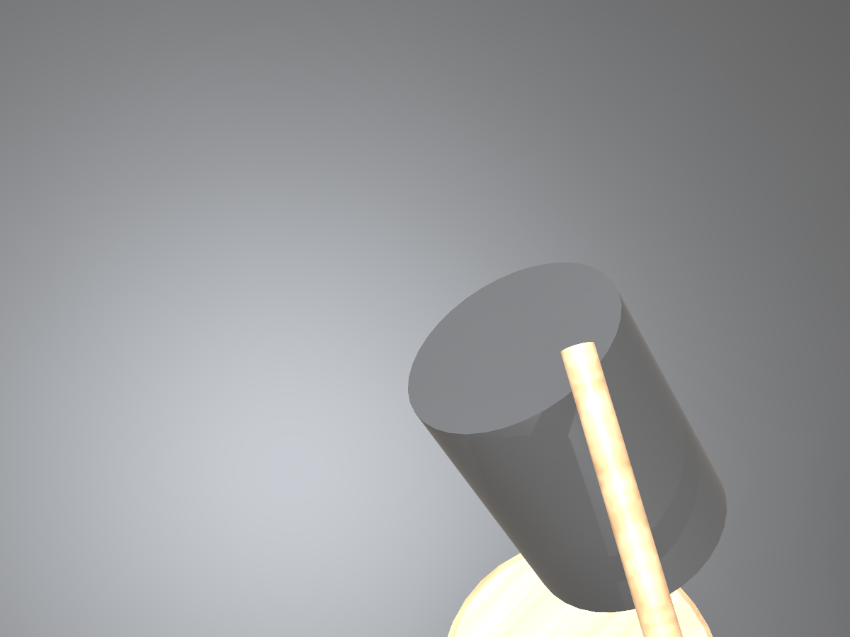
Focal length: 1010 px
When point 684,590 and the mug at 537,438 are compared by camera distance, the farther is point 684,590.
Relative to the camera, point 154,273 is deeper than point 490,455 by 251 millimeters.
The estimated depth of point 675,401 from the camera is 333 millimeters.
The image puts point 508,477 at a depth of 309 millimeters.
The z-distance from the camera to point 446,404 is 315 millimeters.
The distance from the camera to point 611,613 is 479 millimeters.
